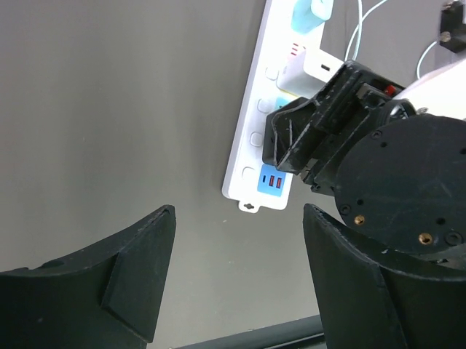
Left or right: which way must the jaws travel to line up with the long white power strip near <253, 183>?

right

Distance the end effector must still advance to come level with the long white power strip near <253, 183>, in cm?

approximately 12.7 centimeters

